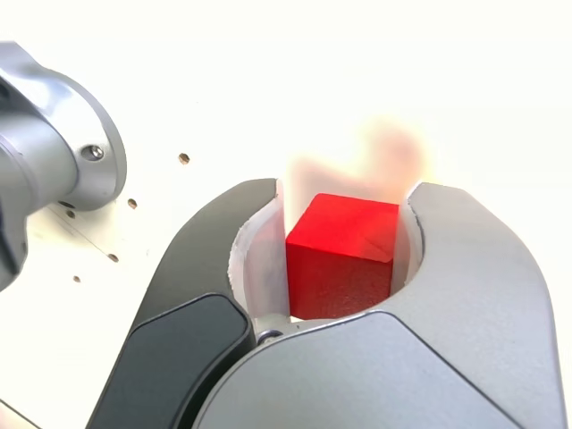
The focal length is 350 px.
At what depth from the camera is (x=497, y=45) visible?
156 mm

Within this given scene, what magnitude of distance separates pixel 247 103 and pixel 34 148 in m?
0.130

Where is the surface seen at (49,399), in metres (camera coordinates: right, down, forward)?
(-0.351, 0.278, 0.519)

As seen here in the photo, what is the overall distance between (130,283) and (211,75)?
21.2cm

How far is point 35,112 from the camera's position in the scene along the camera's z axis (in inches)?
8.44

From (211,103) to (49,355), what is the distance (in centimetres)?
42.8

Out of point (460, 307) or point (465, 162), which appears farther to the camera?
point (465, 162)

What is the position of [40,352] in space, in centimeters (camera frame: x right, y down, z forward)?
(-31.4, 17.8, 44.7)

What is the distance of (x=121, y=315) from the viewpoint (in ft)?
1.152

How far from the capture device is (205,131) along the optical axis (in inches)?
8.64

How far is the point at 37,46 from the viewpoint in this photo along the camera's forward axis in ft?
0.727

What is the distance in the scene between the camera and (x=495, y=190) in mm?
188

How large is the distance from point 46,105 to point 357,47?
0.190 metres

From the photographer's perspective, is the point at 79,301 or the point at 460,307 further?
the point at 79,301

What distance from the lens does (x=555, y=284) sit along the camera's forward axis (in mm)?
205

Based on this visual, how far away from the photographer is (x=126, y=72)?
0.214 m

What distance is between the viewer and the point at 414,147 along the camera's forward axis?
0.189 m

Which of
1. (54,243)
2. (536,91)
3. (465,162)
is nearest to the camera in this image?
(536,91)

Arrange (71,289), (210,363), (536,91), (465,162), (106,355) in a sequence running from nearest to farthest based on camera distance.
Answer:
1. (210,363)
2. (536,91)
3. (465,162)
4. (71,289)
5. (106,355)

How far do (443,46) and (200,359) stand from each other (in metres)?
0.170

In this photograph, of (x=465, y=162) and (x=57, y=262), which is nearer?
(x=465, y=162)

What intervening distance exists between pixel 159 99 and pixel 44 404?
1.851 feet

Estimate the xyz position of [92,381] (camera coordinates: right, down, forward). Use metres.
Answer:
(-0.247, 0.215, 0.448)
